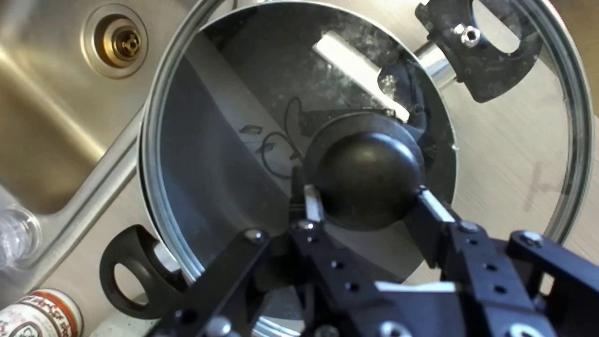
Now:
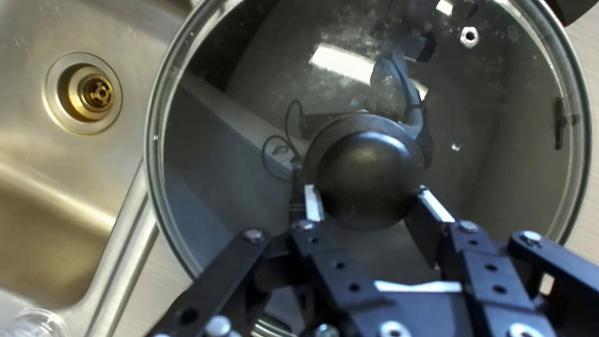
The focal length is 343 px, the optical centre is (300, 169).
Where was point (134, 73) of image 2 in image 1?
[162, 36]
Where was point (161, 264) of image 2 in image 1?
[128, 202]
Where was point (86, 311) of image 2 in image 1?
[59, 222]
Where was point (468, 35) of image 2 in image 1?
moved
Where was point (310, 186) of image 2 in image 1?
moved
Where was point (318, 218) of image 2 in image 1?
moved
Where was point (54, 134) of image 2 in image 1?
[81, 68]
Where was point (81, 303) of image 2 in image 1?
[57, 214]
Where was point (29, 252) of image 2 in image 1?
[30, 161]
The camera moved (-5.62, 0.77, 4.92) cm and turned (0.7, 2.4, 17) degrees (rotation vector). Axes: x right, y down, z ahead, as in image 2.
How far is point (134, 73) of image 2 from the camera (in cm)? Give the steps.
In image 1: (162, 36)
Lens distortion: small
Corrected for the turn = (162, 36) rotated by (-0.7, -2.4, -17) degrees = (113, 87)
Shift in x = 113 - 134 = -21 px
Pixels from centre = 113 - 300 = -187 px
Depth = (focal length * move right - pixels from centre * move ahead) / shift = (343 * (-5.62) - (-187) * 4.92) / (-21) = (-1927.66 - (-920.04)) / (-21) = -1007.62 / (-21) = 48.0 cm
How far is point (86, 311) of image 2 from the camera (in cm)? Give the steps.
In image 1: (59, 222)
Lens distortion: small
Corrected for the turn = (59, 222) rotated by (-0.7, -2.4, -17) degrees = (64, 301)
Shift in x = 64 - 86 = -22 px
Pixels from centre = 64 - 300 = -236 px
Depth = (focal length * move right - pixels from centre * move ahead) / shift = (343 * (-5.62) - (-236) * 4.92) / (-22) = (-1927.66 - (-1161.12)) / (-22) = -766.54 / (-22) = 34.8 cm
